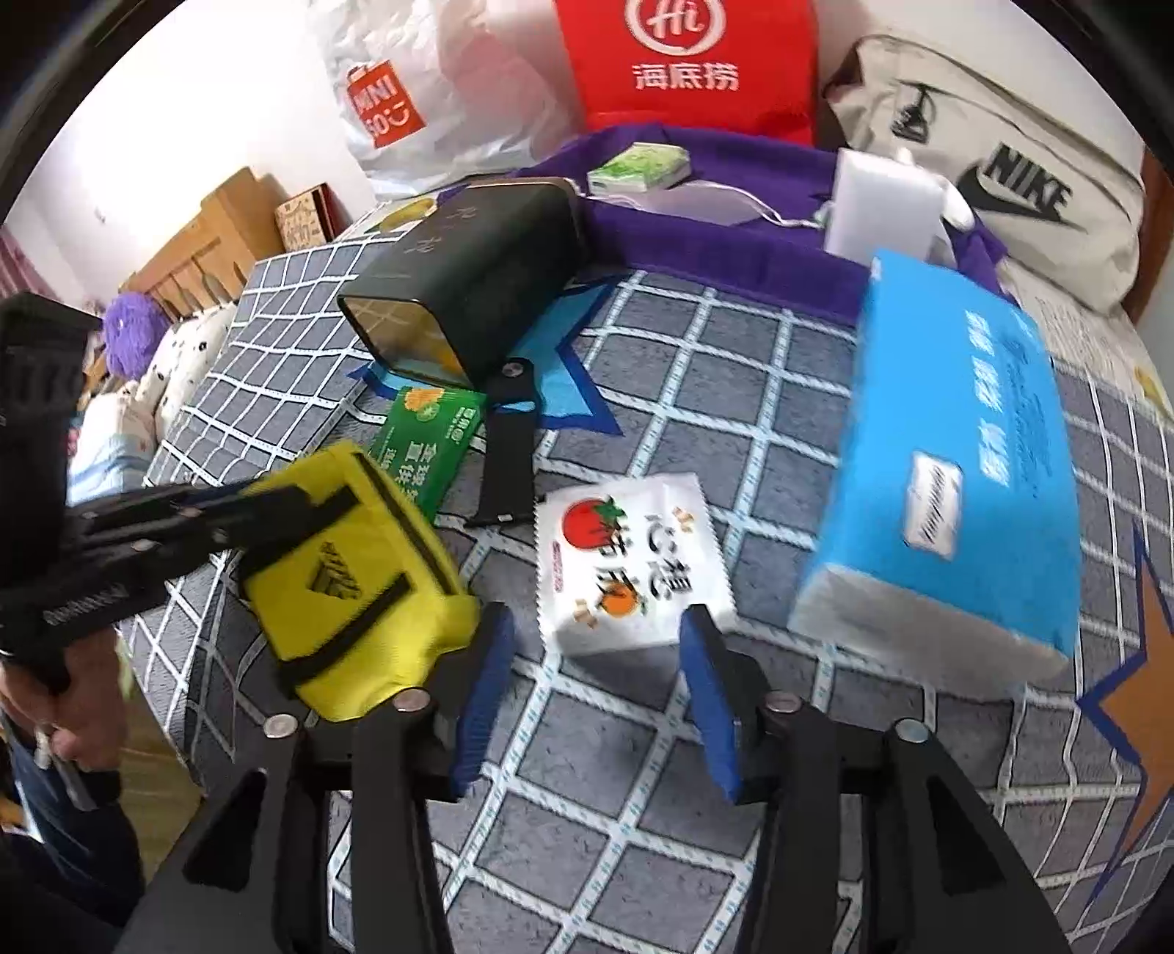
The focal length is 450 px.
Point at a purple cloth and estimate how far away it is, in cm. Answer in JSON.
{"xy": [734, 235], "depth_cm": 19.0}
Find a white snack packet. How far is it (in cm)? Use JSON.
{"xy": [630, 557], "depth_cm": 15.0}
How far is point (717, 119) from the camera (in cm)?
29.0
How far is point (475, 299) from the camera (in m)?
0.183
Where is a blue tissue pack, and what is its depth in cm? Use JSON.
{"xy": [962, 456], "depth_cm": 9.1}
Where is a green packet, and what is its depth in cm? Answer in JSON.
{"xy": [425, 439], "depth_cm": 19.5}
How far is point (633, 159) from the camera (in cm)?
27.8
